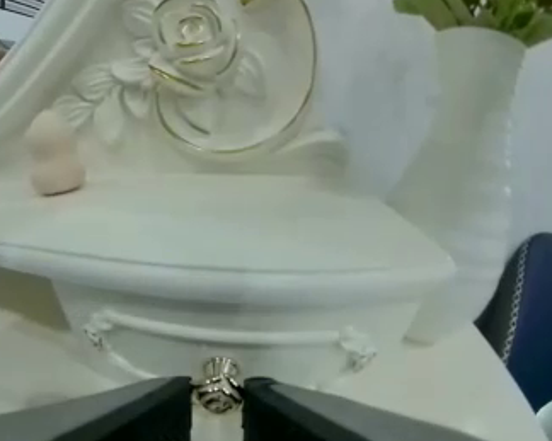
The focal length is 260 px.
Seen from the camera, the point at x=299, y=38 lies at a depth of 16.1 cm.
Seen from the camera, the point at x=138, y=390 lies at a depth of 7.2 cm.
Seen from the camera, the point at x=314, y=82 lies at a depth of 17.3 cm.
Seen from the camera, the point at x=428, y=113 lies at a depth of 16.5 cm.
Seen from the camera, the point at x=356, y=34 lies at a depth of 16.8 cm.
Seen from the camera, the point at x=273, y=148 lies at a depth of 19.1 cm.
